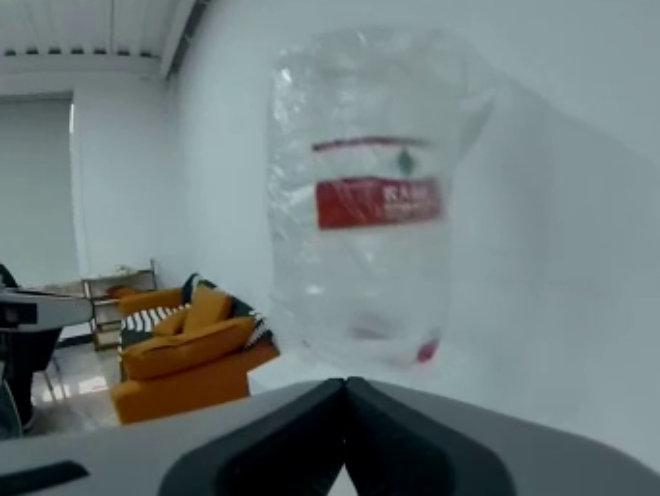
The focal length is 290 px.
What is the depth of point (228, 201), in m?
1.422
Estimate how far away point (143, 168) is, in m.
2.467
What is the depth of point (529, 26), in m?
0.337
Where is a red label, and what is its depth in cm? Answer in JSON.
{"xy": [381, 205], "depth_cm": 31.7}
